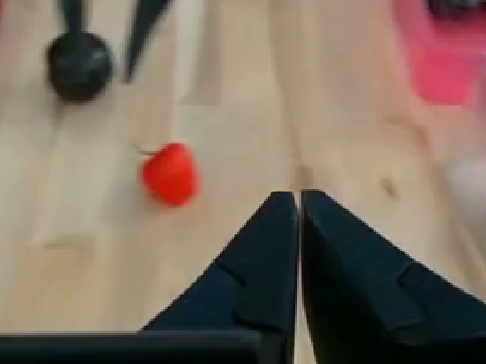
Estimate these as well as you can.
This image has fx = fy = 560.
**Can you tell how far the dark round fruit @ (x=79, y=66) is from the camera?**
0.439 meters

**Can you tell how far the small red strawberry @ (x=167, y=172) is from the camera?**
0.387 meters

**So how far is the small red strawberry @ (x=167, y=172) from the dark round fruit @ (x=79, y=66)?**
0.122 meters

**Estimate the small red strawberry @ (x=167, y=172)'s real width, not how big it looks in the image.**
0.039 meters

